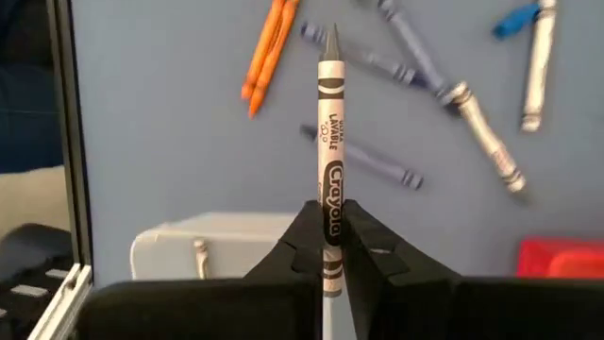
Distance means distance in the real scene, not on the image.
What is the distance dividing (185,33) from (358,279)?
22.6 cm

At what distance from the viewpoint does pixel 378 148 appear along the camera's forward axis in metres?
0.216

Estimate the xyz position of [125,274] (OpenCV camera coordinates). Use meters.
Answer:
(-0.164, 0.097, 0.283)

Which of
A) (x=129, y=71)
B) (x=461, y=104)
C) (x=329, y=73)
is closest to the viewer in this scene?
(x=329, y=73)

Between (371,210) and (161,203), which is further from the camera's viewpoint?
(161,203)

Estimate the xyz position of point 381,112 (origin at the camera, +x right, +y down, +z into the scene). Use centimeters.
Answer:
(5.6, -3.9, 21.1)

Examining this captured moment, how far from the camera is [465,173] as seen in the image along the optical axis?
0.206 metres

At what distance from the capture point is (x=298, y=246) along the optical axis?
0.072m

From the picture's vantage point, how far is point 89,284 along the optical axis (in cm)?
29.2

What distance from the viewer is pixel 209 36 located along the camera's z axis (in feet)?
0.748

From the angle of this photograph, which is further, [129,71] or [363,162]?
[129,71]

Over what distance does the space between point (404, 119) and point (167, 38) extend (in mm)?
188

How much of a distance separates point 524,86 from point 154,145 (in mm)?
271

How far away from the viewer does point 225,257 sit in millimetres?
254

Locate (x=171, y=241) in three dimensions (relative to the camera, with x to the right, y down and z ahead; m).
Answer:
(-0.113, 0.062, 0.265)

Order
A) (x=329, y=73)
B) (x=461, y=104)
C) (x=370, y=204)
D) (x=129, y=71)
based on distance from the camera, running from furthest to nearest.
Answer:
(x=129, y=71) > (x=370, y=204) > (x=461, y=104) > (x=329, y=73)

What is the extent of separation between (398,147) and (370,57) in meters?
0.064

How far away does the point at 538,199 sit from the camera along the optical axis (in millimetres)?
199

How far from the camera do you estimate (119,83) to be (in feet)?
0.824

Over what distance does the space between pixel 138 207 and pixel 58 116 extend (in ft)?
0.358

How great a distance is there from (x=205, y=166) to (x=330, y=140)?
0.574 ft

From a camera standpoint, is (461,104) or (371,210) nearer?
(461,104)

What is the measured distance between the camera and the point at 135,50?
243 mm
